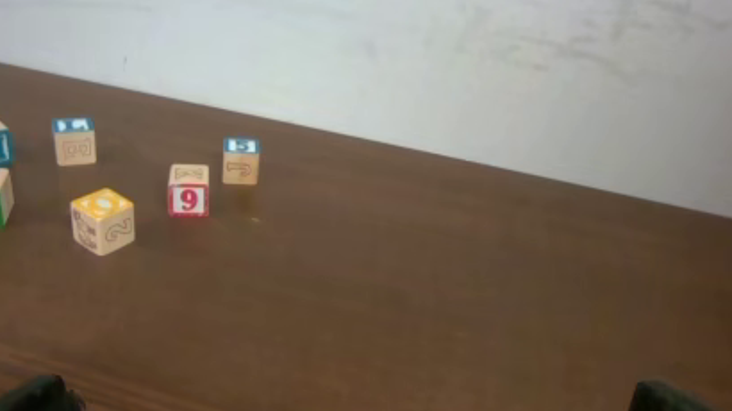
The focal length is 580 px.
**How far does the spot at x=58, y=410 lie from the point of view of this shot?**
Looks like 9 centimeters.

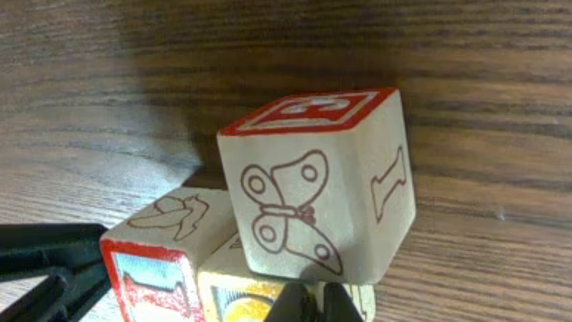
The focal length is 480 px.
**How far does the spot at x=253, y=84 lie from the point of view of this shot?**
Looks like 12 centimeters.

